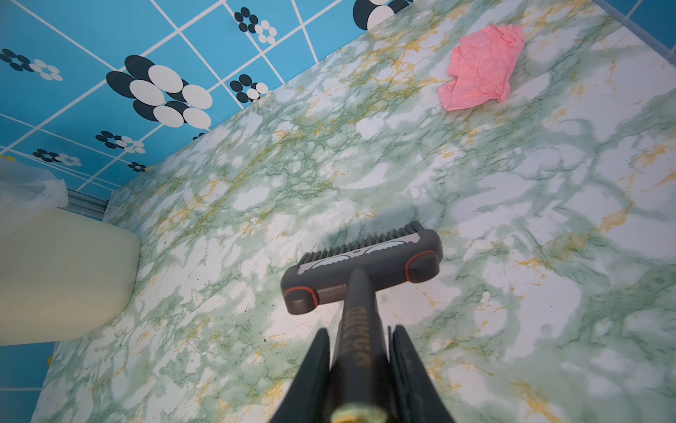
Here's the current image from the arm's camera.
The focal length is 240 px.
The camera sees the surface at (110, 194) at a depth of 69.6 cm.
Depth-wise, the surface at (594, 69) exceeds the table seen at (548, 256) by 4.4 cm.
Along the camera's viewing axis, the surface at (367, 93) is 39.9 cm out.
